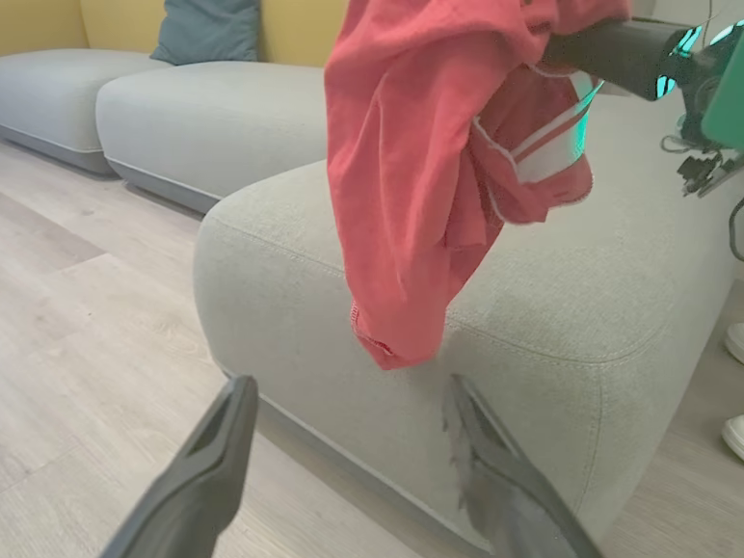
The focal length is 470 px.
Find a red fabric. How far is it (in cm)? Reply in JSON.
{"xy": [440, 94], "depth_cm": 18.7}
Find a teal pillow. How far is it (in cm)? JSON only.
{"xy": [209, 27], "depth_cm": 159.9}
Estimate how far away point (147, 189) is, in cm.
149.5
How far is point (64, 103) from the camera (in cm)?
154.8
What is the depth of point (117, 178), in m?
1.708
